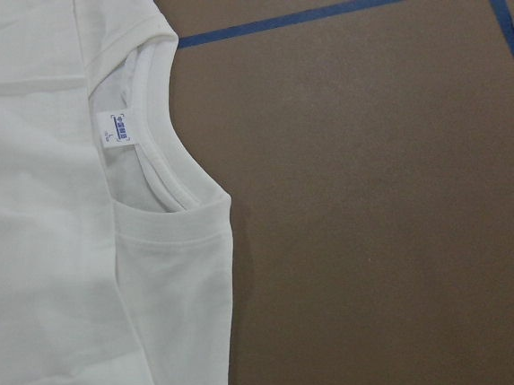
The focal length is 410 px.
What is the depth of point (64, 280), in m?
0.256
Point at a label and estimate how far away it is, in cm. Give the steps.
Location: (112, 121)
Edges: (99, 131), (128, 126)
Apparent span = sqrt((128 - 99)^2 + (131 - 126)^2) = 29 px
Physical span ≈ 2.3 cm
Distance from the camera = focal length * physical span / apparent span = 410 * 2.3 / 29 = 32.5 cm
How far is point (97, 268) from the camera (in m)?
0.253
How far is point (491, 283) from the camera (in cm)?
23.5
